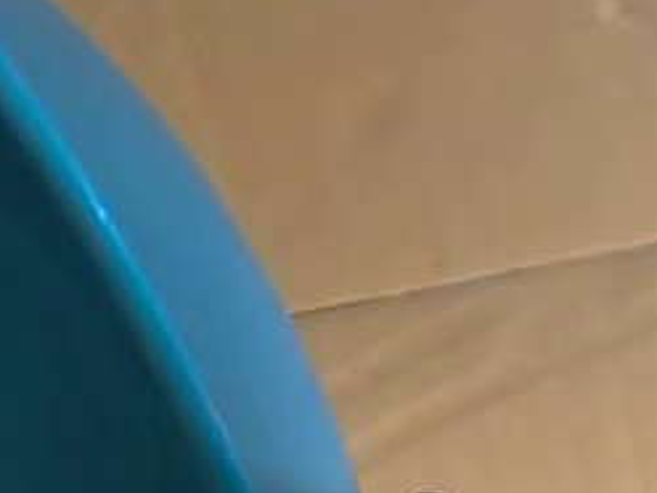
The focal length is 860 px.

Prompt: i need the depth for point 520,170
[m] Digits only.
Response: 0.381

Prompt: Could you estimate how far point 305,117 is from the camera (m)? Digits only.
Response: 0.410

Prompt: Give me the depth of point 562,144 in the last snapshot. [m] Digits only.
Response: 0.372

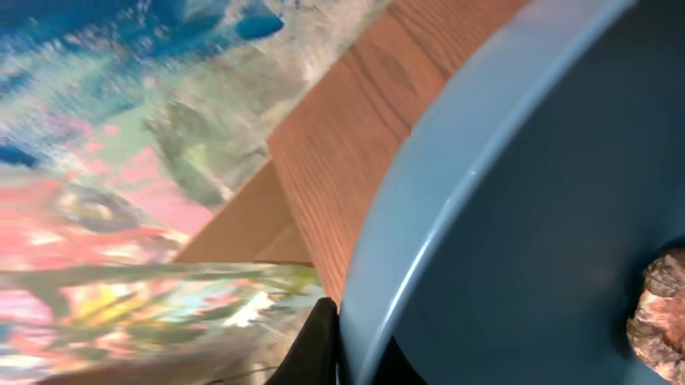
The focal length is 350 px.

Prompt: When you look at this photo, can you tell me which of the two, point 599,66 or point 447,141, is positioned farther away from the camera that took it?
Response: point 599,66

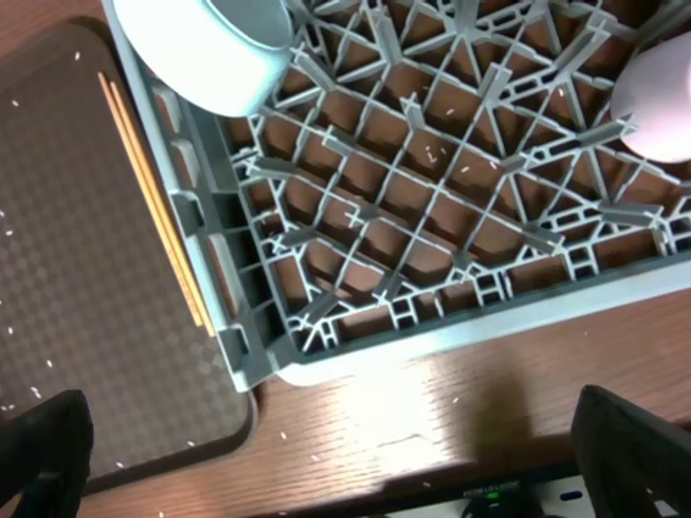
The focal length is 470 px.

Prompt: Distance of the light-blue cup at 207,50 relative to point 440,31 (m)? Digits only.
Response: 0.171

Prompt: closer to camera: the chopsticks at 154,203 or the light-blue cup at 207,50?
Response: light-blue cup

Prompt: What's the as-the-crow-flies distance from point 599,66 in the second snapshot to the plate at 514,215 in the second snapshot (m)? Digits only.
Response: 0.049

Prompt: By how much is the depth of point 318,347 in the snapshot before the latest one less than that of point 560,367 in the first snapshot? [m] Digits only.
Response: 0.327

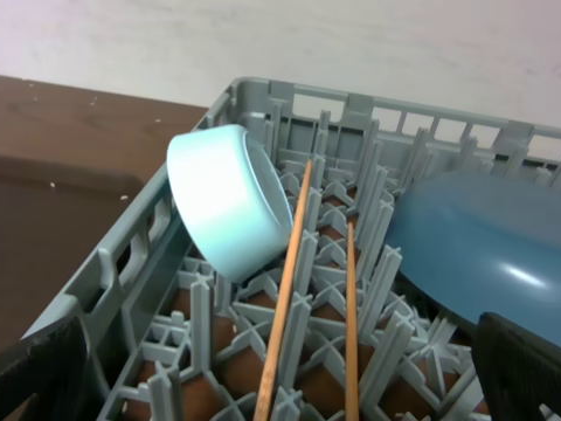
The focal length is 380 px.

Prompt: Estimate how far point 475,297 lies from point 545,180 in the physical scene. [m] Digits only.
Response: 0.311

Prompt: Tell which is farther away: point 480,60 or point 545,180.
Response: point 480,60

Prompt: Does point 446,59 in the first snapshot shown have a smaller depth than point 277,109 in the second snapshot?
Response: Yes

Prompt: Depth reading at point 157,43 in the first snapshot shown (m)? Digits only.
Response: 0.428

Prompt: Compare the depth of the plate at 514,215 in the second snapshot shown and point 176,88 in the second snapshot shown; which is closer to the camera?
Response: plate at 514,215 in the second snapshot shown

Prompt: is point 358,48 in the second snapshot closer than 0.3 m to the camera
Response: No

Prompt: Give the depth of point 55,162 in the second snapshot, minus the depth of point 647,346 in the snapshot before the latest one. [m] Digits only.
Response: 0.106

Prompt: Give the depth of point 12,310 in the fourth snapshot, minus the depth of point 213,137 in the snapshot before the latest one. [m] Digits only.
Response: -0.096

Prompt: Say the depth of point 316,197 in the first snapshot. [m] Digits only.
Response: 0.417

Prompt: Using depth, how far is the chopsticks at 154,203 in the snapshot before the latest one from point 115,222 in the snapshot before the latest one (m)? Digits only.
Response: 0.047

